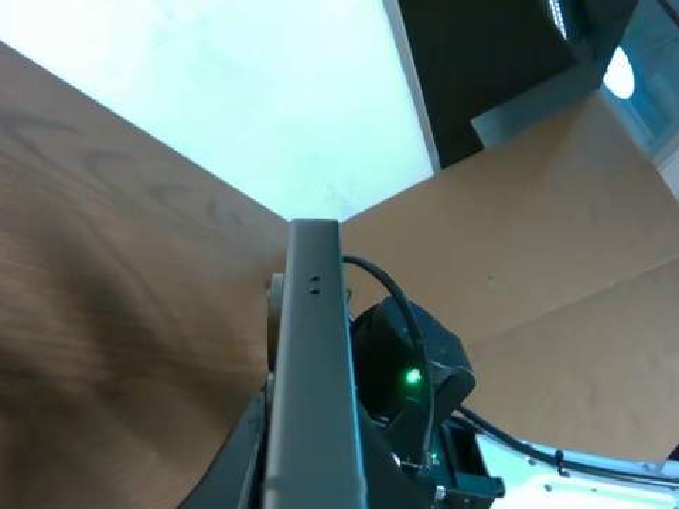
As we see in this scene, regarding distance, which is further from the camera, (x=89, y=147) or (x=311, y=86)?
(x=311, y=86)

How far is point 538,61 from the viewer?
3.335 feet

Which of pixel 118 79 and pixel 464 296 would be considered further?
pixel 464 296

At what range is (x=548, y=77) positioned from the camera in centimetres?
108.2

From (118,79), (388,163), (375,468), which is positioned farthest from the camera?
(388,163)

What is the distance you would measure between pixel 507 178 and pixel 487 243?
162 millimetres

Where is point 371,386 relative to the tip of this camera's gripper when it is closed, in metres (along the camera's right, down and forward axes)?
(0.023, 0.040, 0.163)

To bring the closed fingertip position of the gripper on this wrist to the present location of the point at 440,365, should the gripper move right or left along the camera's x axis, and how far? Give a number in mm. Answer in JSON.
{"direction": "right", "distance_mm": 58}

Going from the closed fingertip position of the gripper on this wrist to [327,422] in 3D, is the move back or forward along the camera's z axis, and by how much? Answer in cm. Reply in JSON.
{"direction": "back", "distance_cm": 2.3}

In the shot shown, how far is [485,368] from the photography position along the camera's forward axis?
100.1cm

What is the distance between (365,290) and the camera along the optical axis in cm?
111.9

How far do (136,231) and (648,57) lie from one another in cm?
328.6

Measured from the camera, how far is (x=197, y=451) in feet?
1.427

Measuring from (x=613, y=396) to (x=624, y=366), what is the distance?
0.205 ft

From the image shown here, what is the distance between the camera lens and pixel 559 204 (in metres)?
1.032

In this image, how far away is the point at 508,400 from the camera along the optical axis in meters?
0.968

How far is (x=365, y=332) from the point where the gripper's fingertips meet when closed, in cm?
17.4

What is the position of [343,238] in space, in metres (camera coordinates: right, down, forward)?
(0.008, -0.042, 1.198)

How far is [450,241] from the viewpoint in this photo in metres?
1.095

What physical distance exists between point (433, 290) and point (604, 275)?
1.151 feet

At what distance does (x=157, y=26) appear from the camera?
1.600 feet

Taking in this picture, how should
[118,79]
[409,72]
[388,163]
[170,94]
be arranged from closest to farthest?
[118,79] < [170,94] < [409,72] < [388,163]

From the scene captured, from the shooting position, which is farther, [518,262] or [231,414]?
[518,262]

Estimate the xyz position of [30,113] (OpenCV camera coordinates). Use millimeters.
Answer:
(-293, -133, 420)

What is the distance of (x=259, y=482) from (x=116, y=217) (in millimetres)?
478

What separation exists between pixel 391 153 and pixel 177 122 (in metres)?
0.485

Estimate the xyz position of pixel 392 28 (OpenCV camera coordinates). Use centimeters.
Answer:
(7.3, -31.4, 64.2)
